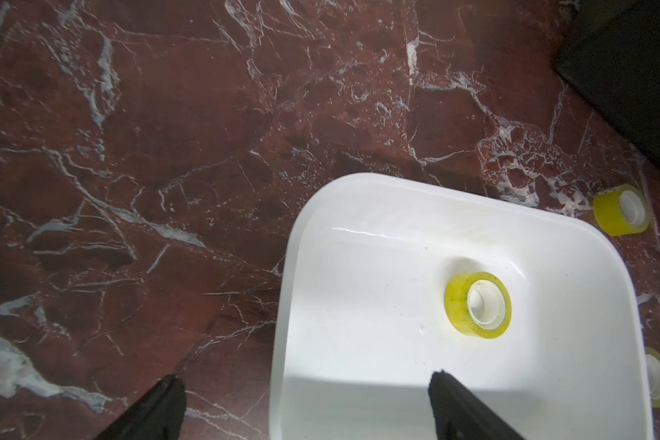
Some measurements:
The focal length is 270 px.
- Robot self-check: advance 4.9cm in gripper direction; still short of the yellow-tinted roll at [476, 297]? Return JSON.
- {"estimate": true}
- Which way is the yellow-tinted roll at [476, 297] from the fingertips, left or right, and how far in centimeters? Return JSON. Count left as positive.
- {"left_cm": -14.5}
